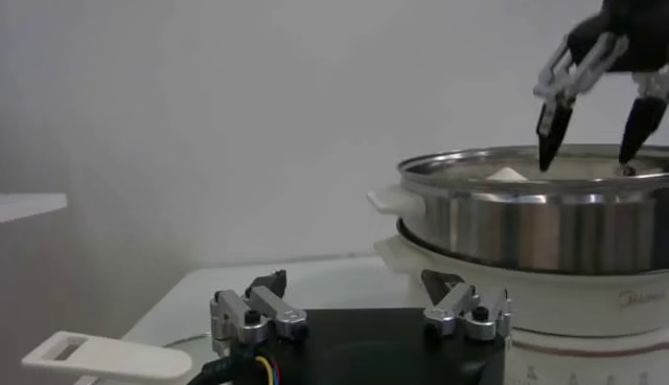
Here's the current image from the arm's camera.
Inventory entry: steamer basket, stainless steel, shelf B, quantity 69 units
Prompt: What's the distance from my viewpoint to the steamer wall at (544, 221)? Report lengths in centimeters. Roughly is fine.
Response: Maybe 27 cm.

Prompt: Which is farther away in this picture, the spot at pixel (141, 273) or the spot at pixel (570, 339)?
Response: The spot at pixel (141, 273) is farther.

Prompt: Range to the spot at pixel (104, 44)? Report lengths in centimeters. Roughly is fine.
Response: 65 cm.

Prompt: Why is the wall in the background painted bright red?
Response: The wall isn't red; it is a plain pale grey or white.

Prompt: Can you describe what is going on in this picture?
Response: A robot gripper is in the foreground, facing a white surface against a plain pale wall. On the right, a second gripper reaches down over a shiny metal steamer stacked on a white base, and a white handle is visible at the lower left.

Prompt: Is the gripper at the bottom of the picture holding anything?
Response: No, there is nothing visible between its two fingers.

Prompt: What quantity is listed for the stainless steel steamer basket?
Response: 69 units

